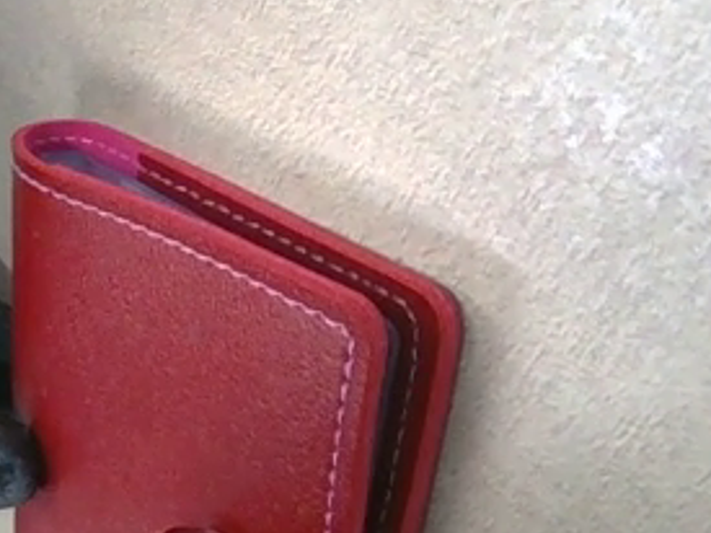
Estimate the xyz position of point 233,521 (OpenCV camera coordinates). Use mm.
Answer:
(-16, 34, 147)

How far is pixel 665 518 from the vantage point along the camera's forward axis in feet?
0.40

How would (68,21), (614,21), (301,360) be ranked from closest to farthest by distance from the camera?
(614,21) < (301,360) < (68,21)

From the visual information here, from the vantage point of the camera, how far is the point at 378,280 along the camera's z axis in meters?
0.13

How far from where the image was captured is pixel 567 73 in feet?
0.39

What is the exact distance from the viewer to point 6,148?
0.628ft

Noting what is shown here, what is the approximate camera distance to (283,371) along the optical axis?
13.6 centimetres

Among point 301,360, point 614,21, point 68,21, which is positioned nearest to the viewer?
point 614,21

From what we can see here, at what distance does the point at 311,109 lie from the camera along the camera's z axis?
0.14 meters

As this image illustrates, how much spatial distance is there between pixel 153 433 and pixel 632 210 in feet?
0.24

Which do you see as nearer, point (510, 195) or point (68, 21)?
point (510, 195)

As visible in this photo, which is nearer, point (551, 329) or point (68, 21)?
point (551, 329)

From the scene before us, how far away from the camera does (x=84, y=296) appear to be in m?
0.16

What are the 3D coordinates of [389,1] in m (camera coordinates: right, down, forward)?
(0.003, -0.030, 0.131)

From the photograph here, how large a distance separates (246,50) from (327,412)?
49 millimetres

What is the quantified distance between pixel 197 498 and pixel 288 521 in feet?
0.06

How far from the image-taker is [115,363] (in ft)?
0.52

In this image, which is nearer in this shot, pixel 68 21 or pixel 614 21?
pixel 614 21

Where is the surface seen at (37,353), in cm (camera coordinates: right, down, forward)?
(-4.9, 1.3, 16.9)

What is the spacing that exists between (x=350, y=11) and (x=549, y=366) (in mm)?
47

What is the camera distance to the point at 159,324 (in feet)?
0.49

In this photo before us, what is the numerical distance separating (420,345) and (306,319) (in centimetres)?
1.3
